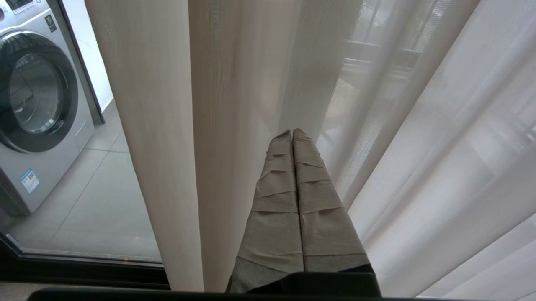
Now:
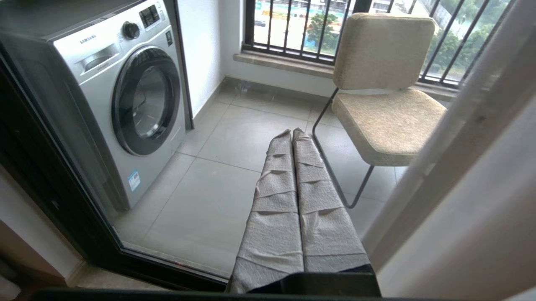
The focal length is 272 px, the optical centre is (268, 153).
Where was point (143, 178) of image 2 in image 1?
[42, 178]
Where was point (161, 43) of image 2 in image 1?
[40, 29]
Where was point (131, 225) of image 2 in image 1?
[33, 230]
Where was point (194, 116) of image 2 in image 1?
[103, 109]
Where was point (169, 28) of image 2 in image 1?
[48, 12]
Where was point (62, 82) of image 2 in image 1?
out of view
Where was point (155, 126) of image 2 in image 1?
[50, 121]
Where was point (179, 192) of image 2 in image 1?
[91, 189]
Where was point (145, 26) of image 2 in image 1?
[13, 8]
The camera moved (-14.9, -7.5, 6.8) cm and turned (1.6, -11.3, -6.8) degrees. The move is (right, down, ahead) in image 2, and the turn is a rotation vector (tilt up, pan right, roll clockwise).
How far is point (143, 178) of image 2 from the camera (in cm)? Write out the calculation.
In image 1: (42, 178)
Lens distortion: small
With the camera's turn undone = (42, 178) rotated by (-1.6, 11.3, 6.8) degrees = (119, 161)
Disparity in x = 119 − 143 = -24 px
Pixels from centre = 119 − 268 = -149 px
Depth = (focal length × move right − pixels from centre × move ahead) / disparity = (272 × (-14.9) − (-149) × 6.8) / (-24) = (-4052.8 − (-1013.2)) / (-24) = -3039.6 / (-24) = 126.6 cm
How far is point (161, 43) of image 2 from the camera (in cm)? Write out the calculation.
In image 1: (40, 29)
Lens distortion: small
With the camera's turn undone = (40, 29) rotated by (-1.6, 11.3, 6.8) degrees = (134, 33)
Disparity in x = 134 − 161 = -27 px
Pixels from centre = 134 − 268 = -134 px
Depth = (focal length × move right − pixels from centre × move ahead) / disparity = (272 × (-14.9) − (-134) × 6.8) / (-27) = (-4052.8 − (-911.2)) / (-27) = -3141.6 / (-27) = 116.4 cm
